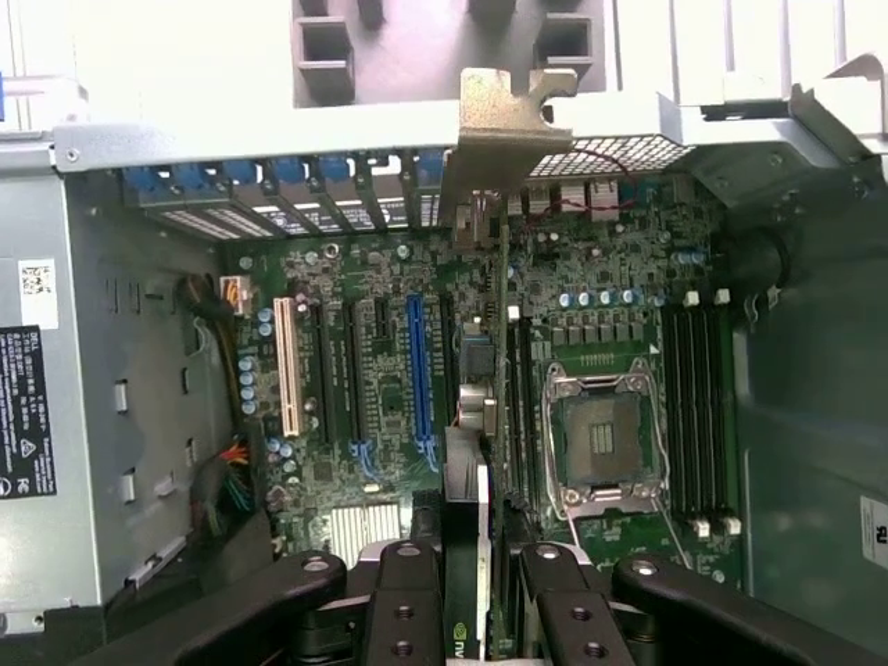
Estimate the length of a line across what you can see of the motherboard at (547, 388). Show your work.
True span ≈ 31.9 cm
Opposite edges: (240, 405), (732, 379)
Span in the image = √((732 − 240)² + (405 − 379)²) = 493 px
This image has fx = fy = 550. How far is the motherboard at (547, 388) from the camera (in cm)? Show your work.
Depth = focal length × true span / span in the image = 550 × 31.9 / 493 = 35.6 cm
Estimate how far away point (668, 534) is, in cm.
35.9
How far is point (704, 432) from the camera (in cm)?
35.7
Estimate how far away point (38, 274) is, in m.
0.201
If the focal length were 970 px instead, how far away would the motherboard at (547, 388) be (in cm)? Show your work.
Depth = focal length × true span / span in the image = 970 × 31.9 / 493 = 62.8 cm
